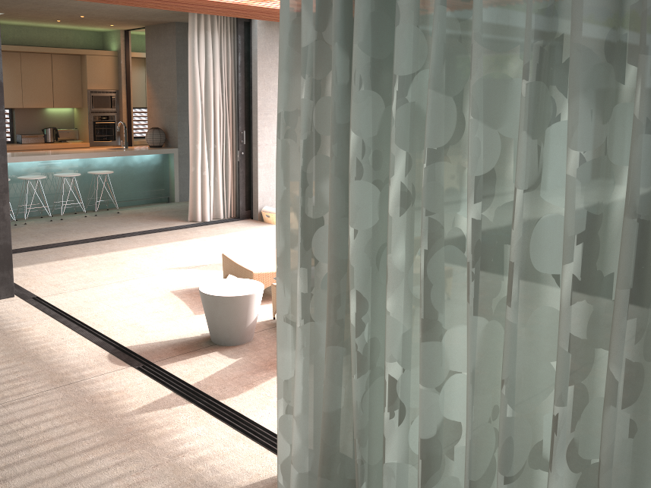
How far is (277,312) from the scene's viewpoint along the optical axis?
8.97 feet

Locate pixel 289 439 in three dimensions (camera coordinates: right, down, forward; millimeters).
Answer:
(-145, 792, 2813)

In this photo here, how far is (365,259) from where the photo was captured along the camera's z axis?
2309 mm

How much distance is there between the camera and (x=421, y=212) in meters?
2.22

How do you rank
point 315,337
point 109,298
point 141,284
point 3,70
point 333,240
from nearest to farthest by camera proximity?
point 333,240 → point 315,337 → point 109,298 → point 141,284 → point 3,70

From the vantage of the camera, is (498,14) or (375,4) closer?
(498,14)

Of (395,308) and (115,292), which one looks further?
(115,292)

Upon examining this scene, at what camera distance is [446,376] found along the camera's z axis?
2.23 metres

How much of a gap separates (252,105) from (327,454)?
24.4 ft

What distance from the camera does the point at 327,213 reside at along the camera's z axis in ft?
8.53

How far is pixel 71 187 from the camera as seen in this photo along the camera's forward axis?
10.1 meters

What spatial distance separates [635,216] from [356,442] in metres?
1.30

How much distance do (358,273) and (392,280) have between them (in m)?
0.14

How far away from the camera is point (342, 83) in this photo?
2285 millimetres

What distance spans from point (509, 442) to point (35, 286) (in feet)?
17.8

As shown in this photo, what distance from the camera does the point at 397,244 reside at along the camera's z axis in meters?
2.21

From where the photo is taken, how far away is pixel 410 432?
237 centimetres

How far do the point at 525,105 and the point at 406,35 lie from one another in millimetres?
501

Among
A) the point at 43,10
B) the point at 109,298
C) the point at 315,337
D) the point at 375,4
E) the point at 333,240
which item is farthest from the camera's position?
the point at 43,10

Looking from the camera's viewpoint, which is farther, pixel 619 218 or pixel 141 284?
pixel 141 284

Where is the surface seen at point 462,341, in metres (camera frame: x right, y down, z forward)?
(0.44, 0.31, 2.22)

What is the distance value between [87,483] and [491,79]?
8.38 feet

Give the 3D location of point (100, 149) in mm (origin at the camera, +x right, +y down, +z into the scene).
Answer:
(-3617, -1527, 10734)
